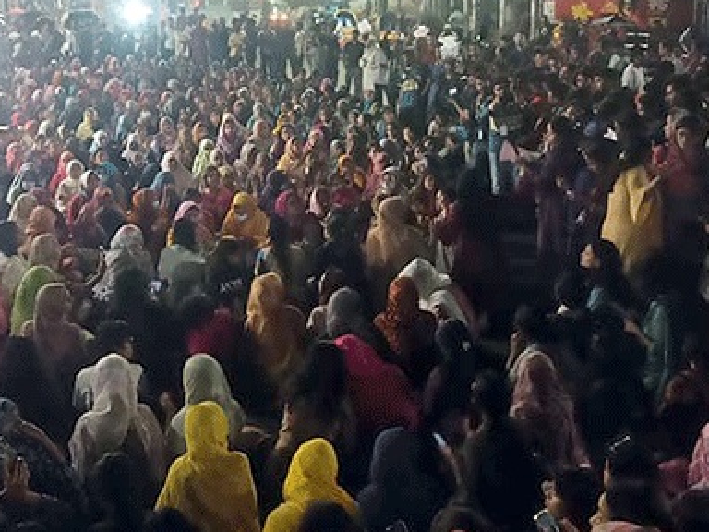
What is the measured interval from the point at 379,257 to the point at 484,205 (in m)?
0.92

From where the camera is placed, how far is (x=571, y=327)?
30.8 feet

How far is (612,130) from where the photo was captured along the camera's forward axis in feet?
50.6

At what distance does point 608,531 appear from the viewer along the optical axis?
6.10 meters

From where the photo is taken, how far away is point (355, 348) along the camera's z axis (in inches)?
353

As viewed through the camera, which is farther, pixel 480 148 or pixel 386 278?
pixel 480 148

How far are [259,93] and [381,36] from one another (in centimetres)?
1271

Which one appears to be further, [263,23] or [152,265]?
[263,23]

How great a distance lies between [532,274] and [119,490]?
27.2ft

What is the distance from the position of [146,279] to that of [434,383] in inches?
108

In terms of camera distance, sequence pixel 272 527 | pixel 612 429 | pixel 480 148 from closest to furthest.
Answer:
pixel 272 527 → pixel 612 429 → pixel 480 148

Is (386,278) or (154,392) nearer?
(154,392)

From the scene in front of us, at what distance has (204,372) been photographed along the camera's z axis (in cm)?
852

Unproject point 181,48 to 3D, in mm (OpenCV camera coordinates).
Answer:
(-3707, -4668, 34994)

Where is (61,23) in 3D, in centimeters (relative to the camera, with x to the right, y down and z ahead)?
(-815, -678, 4518)

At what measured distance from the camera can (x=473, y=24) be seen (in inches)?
1734

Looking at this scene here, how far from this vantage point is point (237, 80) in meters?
24.1

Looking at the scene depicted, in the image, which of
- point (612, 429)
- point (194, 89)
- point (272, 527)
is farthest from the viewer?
point (194, 89)

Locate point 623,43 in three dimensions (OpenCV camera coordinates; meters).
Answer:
(4.79, -3.98, 29.63)

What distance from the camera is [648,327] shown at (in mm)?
9638

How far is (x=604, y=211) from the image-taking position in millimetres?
12971

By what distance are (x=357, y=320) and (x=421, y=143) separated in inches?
246

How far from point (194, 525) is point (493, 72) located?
1609cm
